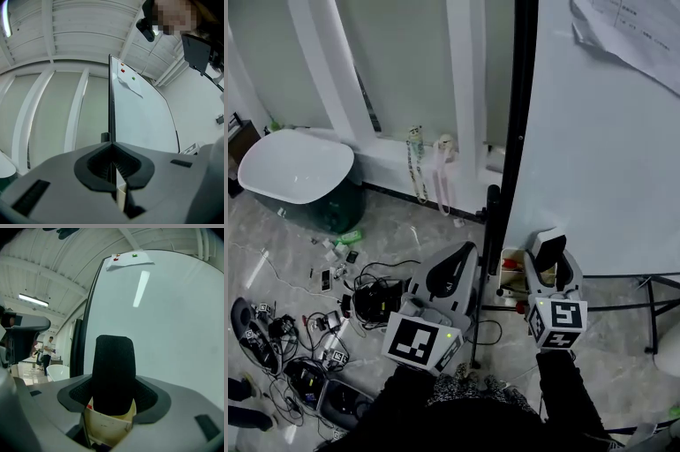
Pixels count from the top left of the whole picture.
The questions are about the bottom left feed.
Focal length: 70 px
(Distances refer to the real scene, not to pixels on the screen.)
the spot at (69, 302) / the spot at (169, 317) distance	9.6 ft
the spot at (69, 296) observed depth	5.8 ft
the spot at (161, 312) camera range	0.3 ft
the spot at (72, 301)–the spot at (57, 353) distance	10.0 ft
